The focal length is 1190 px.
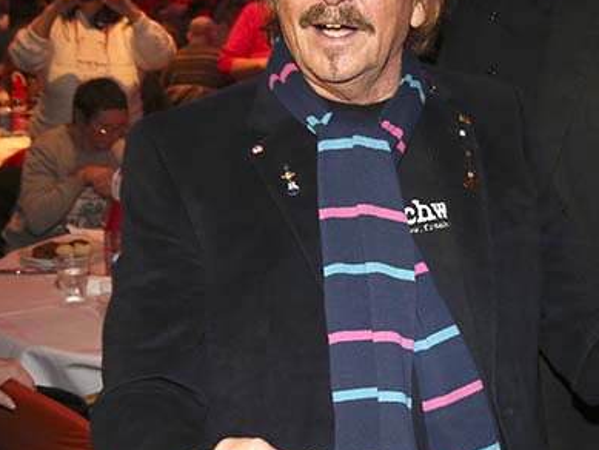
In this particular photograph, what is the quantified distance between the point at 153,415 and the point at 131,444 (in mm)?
49

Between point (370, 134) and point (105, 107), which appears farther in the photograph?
point (105, 107)

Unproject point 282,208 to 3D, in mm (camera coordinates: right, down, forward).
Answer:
(-22, -22, 1627)

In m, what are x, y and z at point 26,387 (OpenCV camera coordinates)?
(-0.61, 0.37, 2.75)

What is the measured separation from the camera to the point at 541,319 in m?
1.90

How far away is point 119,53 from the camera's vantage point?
284 inches

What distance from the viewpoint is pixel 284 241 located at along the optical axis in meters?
1.63

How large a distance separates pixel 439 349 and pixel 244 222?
33cm

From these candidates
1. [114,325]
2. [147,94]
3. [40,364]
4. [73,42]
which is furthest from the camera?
[73,42]

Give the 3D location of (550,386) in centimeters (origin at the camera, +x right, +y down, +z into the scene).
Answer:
(49, 31, 227)

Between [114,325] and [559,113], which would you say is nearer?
[114,325]

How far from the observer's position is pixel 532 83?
226 cm

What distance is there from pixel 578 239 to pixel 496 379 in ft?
1.12

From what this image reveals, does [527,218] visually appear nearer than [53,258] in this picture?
Yes

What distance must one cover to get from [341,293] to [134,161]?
1.09 ft

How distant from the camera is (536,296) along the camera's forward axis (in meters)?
1.80

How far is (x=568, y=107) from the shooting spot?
222 cm

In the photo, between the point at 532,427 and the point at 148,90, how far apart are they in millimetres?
4538

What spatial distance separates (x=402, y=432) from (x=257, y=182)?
1.30ft

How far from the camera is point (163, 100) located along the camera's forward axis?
5.75m

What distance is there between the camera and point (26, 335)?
353 centimetres

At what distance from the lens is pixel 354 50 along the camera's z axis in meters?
1.63

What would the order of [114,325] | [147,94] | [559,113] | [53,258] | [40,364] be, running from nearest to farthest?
[114,325], [559,113], [40,364], [53,258], [147,94]
